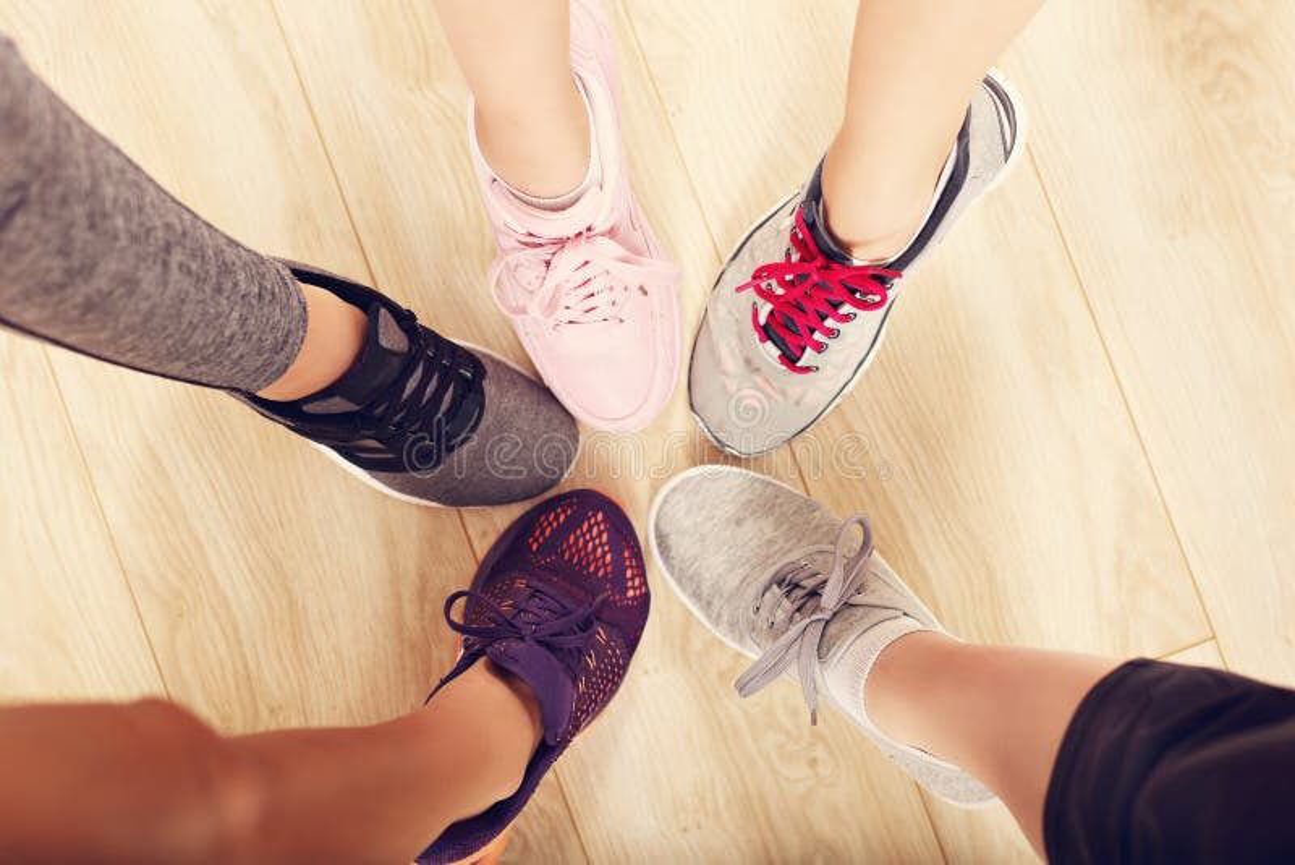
<question>What would a ruler say the white rubber sole at (886, 323) is, lengthwise? Reply in plain English.</question>
<answer>257 millimeters or so.</answer>
<question>Judging by the image, how wide do you think the red shoelace at (813, 297) is? Reply in plain English.</question>
<answer>The red shoelace at (813, 297): about 81 millimeters.</answer>
<question>The light gray sneaker at (821, 297): how wide? Reply in plain English.</question>
<answer>The light gray sneaker at (821, 297): about 94 millimeters.</answer>
<question>how wide the white rubber sole at (886, 323) is? Reply in plain English.</question>
<answer>Looks like 78 millimeters.</answer>
